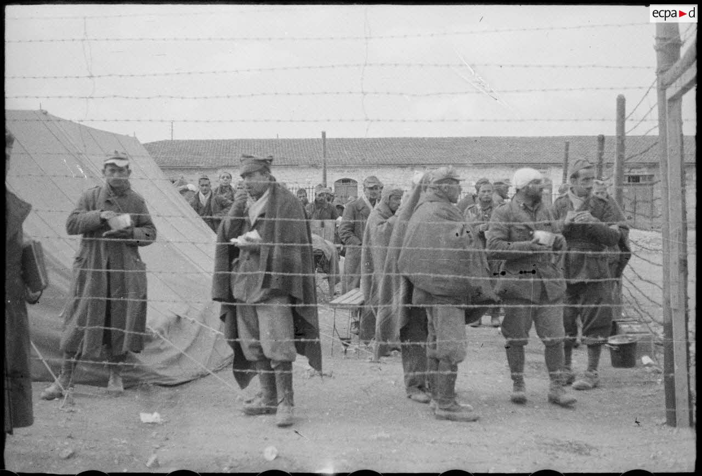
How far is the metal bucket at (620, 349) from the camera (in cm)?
659.4
